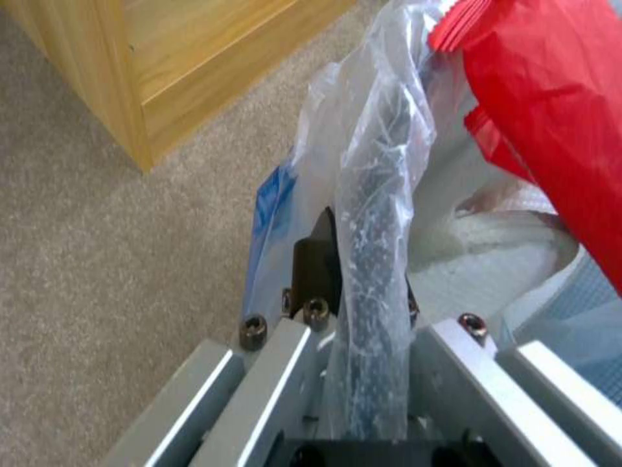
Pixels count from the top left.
the spot at pixel x=60, y=339 distance to camera (centimeters): 35.8
the spot at pixel x=380, y=342 camera distance (centimeters): 9.6
the spot at pixel x=212, y=227 camera range (centimeters): 45.3
point-to-point distance the spot at pixel x=212, y=227–the spot at pixel x=318, y=369 (centimeters): 38.5
